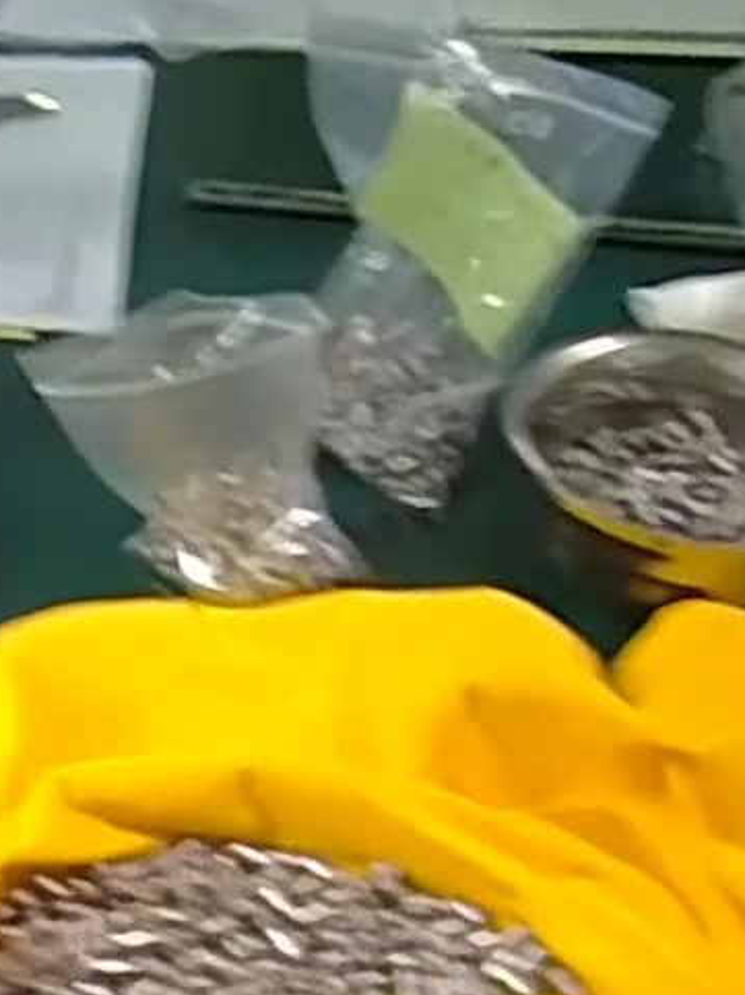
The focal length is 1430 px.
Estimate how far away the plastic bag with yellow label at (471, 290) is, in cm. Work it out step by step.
Edge pixels: (429, 32), (429, 512)
True span ≈ 19.2 cm
Apparent span = 512 - 32 = 480 px
Depth = focal length * true span / apparent span = 1430 * 19.2 / 480 = 57.2 cm
